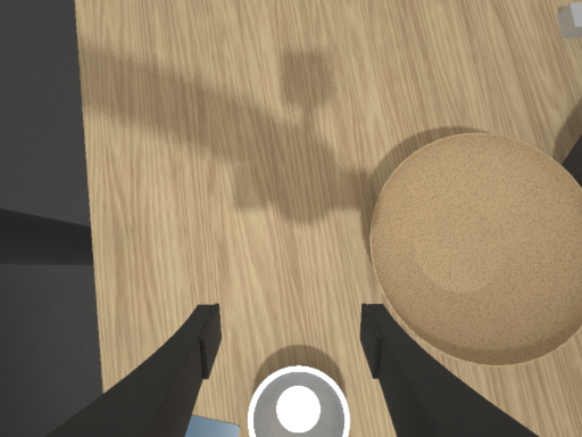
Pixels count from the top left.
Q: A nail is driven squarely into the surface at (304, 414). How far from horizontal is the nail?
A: 90 deg
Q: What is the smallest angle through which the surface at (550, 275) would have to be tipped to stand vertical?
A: 53 deg
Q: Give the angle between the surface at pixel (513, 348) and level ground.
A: 53 deg
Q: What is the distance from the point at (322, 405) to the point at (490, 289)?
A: 7.3 inches
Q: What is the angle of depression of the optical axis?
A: 81 deg
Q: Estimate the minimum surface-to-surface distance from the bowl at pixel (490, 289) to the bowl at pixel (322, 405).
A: 3.0 inches
